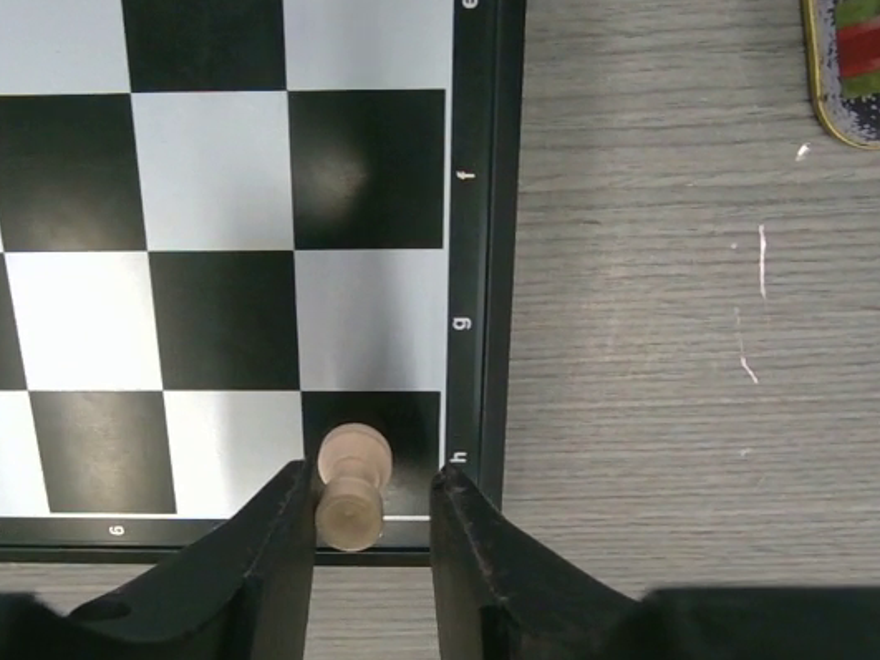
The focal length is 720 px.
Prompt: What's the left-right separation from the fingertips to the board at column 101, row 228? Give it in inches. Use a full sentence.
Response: The side-to-side move that centers the gripper on the board at column 101, row 228 is 2.2in left.

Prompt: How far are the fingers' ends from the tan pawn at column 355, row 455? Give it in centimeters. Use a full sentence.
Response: The straight-line distance between the gripper tips and the tan pawn at column 355, row 455 is 0.9cm.

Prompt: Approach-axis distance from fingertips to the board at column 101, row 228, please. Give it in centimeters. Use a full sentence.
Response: In the gripper's forward direction, the gap from the tips to the board at column 101, row 228 measures 4.3cm.

